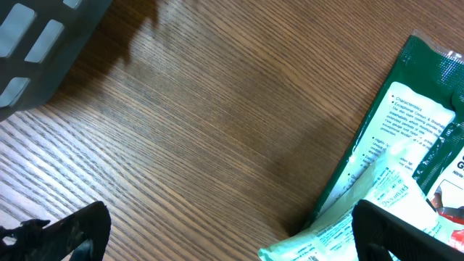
1. Is the green packet at (416, 109) still farther away than 20 cm along the line the tool tip is pointing?
no
2. Estimate the left/right move needed to align the gripper with the green packet at (416, 109). Use cm.
14.0 to the right
3. wrist camera vertical offset from the tool axis to the green packet at (416, 109)
Use cm.
0.9 up
